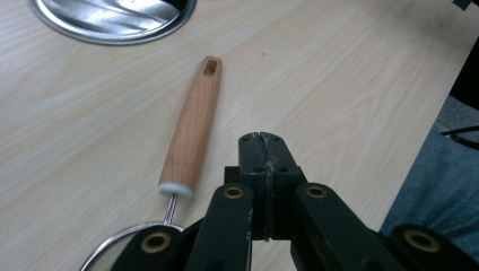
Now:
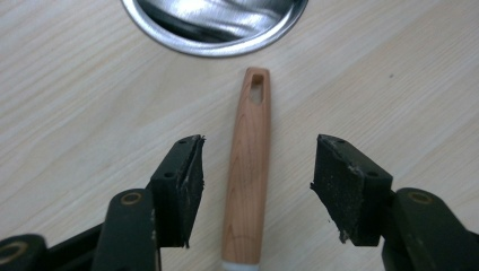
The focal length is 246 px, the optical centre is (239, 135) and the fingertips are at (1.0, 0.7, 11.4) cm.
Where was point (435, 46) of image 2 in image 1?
[290, 35]
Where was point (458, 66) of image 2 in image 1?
[308, 46]
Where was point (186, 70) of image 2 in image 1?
[94, 56]
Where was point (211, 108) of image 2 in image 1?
[117, 83]
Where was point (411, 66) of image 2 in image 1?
[276, 47]
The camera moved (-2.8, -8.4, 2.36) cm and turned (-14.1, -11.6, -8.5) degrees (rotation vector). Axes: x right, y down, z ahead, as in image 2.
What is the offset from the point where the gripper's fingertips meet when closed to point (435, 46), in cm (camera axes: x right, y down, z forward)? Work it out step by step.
Same point in image 1: (290, 35)
Lens distortion: small
Corrected for the turn = (290, 35) rotated by (14.1, 11.6, 8.5) degrees = (381, -42)
Parallax in y = -42 - 46 = -88 px
Pixels from centre = -42 - 135 = -177 px
Depth = (focal length × move down - pixels from centre × move ahead) / parallax = (246 × (-8.4) - (-177) × 2.36) / (-88) = (-2066.4 - (-417.72)) / (-88) = -1648.68 / (-88) = 18.7 cm
Right of the camera ≈ 15.0 cm
Down from the camera ≈ -6.9 cm
From the fingertips = (right, down, depth) - fingertips = (15.0, -6.9, 18.7) - (1.0, 0.7, 11.4) = (14.0, -7.6, 7.3) cm
Between the fingers? no
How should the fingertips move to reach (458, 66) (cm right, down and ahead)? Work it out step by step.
Same point in image 1: (308, 46)
Lens distortion: small
Corrected for the turn = (308, 46) rotated by (14.1, 11.6, 8.5) degrees = (401, -25)
Parallax in y = -25 - 66 = -91 px
Pixels from centre = -25 - 135 = -160 px
Depth = (focal length × move down - pixels from centre × move ahead) / parallax = (246 × (-8.4) - (-160) × 2.36) / (-91) = (-2066.4 - (-377.6)) / (-91) = -1688.8 / (-91) = 18.6 cm
Right of the camera ≈ 16.7 cm
Down from the camera ≈ -5.3 cm
From the fingertips = (right, down, depth) - fingertips = (16.7, -5.3, 18.6) - (1.0, 0.7, 11.4) = (15.7, -6.0, 7.2) cm
Between the fingers? no
